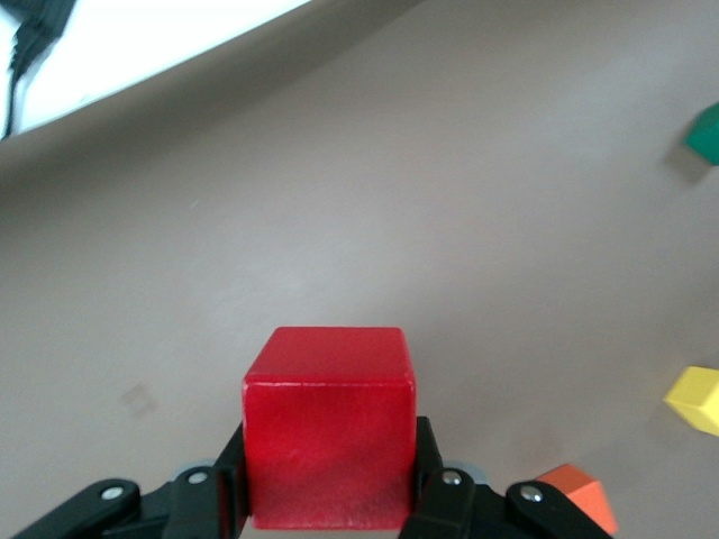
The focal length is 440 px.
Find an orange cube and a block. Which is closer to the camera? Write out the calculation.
Orange cube: at (575, 483), depth ≈ 41.1 cm
Block: at (328, 392), depth ≈ 12.1 cm
Compare the depths: 12.1 < 41.1
Answer: block
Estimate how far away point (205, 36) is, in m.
0.443
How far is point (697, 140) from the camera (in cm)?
49.0
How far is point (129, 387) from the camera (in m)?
0.410
